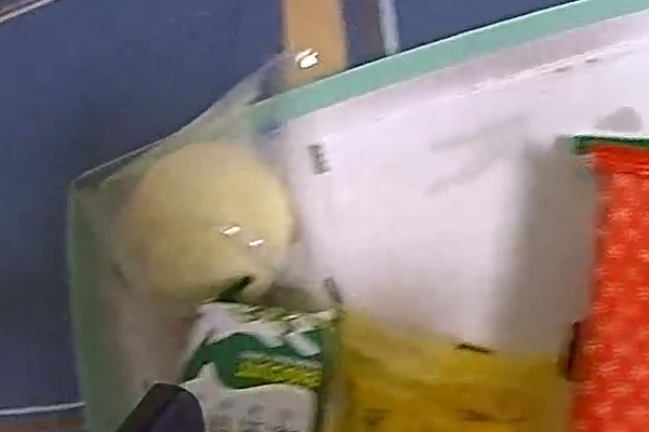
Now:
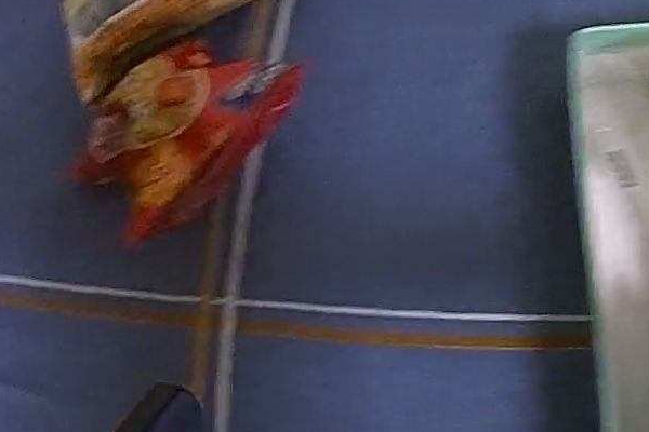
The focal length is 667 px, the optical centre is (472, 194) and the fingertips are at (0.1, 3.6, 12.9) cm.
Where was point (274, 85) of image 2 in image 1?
out of view
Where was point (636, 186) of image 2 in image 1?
[127, 292]
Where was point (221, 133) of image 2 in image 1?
out of view
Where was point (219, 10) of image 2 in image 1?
out of view
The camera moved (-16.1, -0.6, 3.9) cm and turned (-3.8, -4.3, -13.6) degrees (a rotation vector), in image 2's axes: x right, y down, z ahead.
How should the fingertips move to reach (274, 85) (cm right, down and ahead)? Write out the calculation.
In image 1: out of view, so can't triangulate
Depth ≈ 19.1 cm
Right of the camera ≈ -5.9 cm
Down from the camera ≈ -3.3 cm
From the fingertips = (right, down, depth) − fingertips = (-5.9, -3.3, 19.1) − (0.1, 3.6, 12.9) = (-6.0, -6.9, 6.2) cm
Between the fingers? no
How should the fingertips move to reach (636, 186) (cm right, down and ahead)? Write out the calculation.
In image 1: (127, 292)
Lens distortion: too large to triangulate
Depth ≈ 19.1 cm
Right of the camera = (x − centre x) × depth / focal length = (636 − 472) × 19.1 / 667 = 4.7 cm
Down from the camera = (y − centre y) × depth / focal length = (186 − 194) × 19.1 / 667 = -0.2 cm
From the fingertips = (right, down, depth) − fingertips = (4.7, -0.2, 19.1) − (0.1, 3.6, 12.9) = (4.6, -3.8, 6.2) cm
Between the fingers? no
